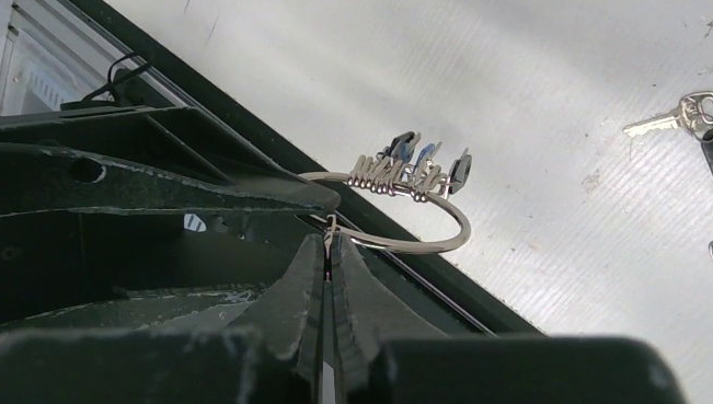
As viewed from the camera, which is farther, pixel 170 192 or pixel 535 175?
pixel 535 175

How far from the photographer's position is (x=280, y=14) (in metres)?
0.411

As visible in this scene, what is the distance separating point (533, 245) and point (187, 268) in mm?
273

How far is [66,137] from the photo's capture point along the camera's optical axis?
15.2 centimetres

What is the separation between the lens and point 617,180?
0.331 m

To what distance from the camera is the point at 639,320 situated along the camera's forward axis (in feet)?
1.133

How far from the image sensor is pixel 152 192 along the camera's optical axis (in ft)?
0.480

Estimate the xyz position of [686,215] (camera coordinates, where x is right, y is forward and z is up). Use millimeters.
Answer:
(216, 320, -8)

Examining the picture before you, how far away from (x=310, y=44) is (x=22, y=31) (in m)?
0.425

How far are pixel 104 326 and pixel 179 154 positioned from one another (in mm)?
65

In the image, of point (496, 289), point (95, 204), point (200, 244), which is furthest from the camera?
point (496, 289)

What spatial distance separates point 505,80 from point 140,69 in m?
0.372

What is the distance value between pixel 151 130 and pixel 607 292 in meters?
0.325

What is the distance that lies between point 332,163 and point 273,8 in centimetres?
14.9

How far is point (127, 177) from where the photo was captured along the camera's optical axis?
0.141 m

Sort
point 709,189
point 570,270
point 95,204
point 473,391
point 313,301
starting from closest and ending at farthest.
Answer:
1. point 473,391
2. point 313,301
3. point 95,204
4. point 709,189
5. point 570,270

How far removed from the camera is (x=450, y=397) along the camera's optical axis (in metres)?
0.031

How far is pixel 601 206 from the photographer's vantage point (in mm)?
339

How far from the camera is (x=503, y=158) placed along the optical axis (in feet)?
1.178

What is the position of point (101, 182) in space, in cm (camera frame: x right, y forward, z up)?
(-7.8, 13.9, 0.6)

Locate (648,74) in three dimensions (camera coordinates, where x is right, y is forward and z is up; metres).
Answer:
(0.189, 0.311, 0.083)

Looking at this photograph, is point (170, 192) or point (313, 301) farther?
point (170, 192)

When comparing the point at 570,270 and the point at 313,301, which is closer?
the point at 313,301
